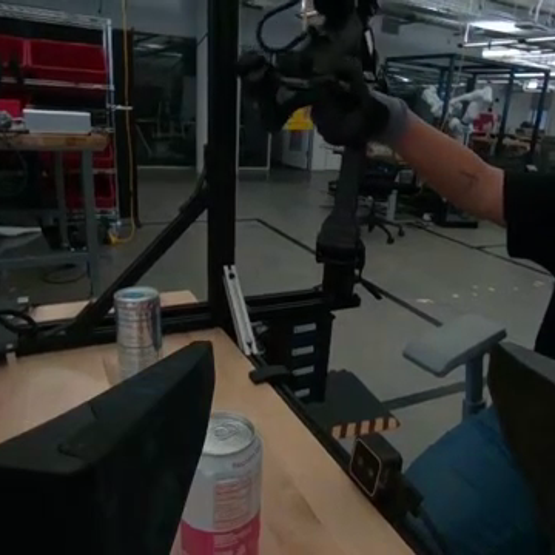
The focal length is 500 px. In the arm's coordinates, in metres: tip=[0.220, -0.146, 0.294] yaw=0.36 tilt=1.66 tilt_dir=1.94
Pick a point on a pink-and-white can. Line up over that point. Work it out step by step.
Pink-and-white can: pixel (222, 487)
Where the gripper would land: below the image
Error right in the image ≈ -0.061 m
Error up in the image ≈ 0.206 m
Image right, in the arm's axes = (cos(yaw), sin(yaw)) = (cos(0.36), sin(0.36)) = (0.936, 0.352)
Image up, in the arm's axes = (-sin(yaw), cos(yaw)) = (-0.352, 0.936)
Move = error right * image right + error up * image up = -0.061 * (0.936, 0.352) + 0.206 * (-0.352, 0.936) = (-0.130, 0.171) m
Target = tip + move = (0.220, -0.146) + (-0.130, 0.171) = (0.090, 0.025) m
Distance to move = sqrt((-0.130)^2 + 0.171^2) = 0.215 m
Lined up before moving (within 0.02 m)? 0.215 >= 0.02, so no
